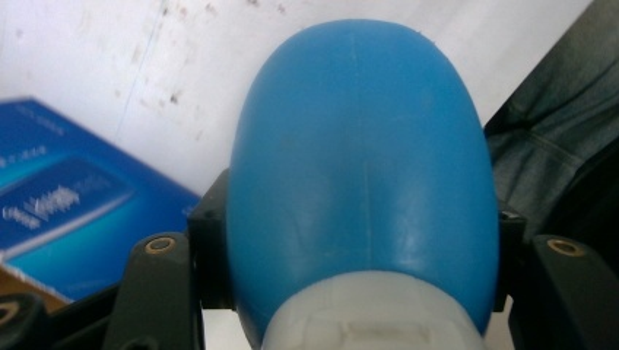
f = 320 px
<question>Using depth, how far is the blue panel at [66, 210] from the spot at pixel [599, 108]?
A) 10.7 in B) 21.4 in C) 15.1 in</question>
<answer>B</answer>
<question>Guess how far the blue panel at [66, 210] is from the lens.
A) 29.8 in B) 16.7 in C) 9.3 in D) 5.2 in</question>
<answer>C</answer>
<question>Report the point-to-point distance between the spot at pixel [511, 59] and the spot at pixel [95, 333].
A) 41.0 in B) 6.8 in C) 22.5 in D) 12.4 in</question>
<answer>D</answer>
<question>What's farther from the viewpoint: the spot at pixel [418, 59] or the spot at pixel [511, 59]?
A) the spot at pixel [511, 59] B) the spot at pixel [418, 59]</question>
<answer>A</answer>
